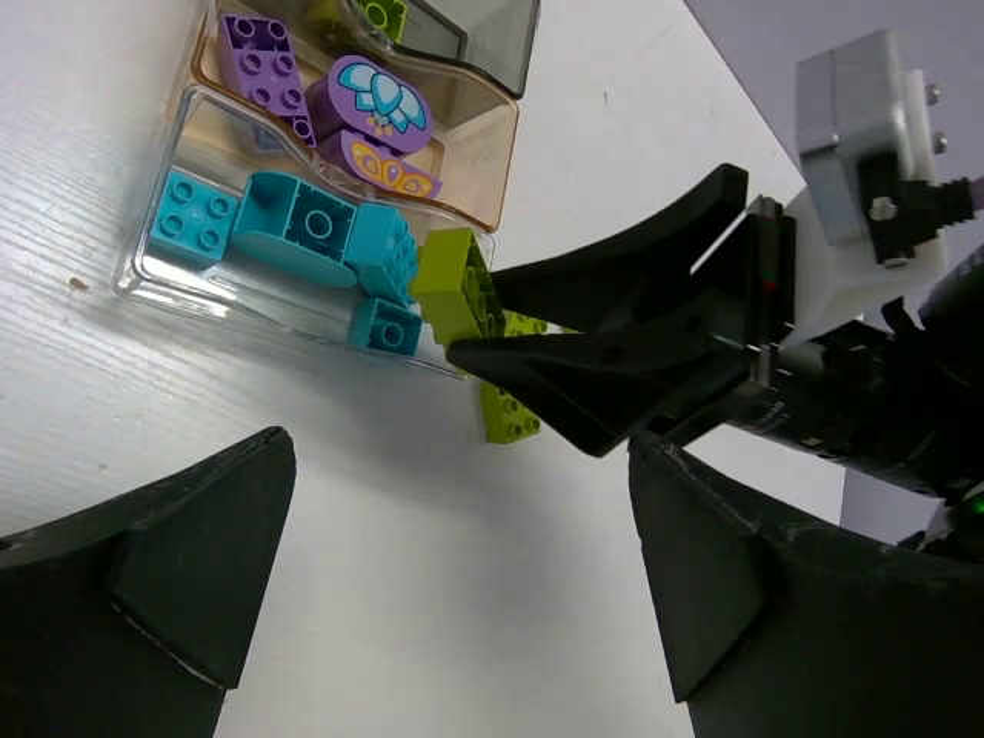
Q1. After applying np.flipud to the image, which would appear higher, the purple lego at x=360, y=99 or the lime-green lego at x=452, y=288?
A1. the lime-green lego

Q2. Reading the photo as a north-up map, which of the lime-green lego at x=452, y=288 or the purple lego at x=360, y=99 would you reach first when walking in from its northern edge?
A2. the purple lego

